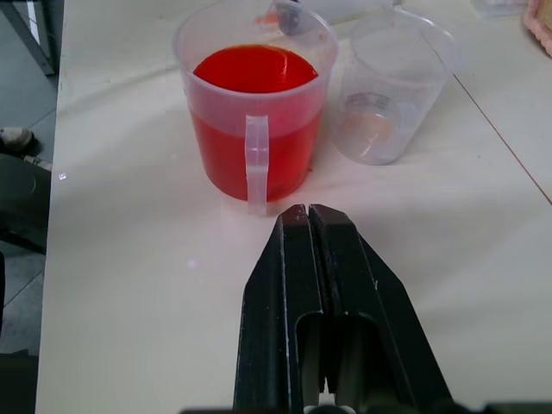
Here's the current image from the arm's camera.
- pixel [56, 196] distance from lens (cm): 25.2
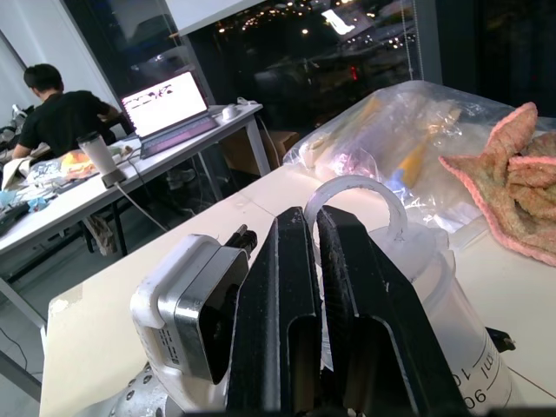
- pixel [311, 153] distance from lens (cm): 64.6
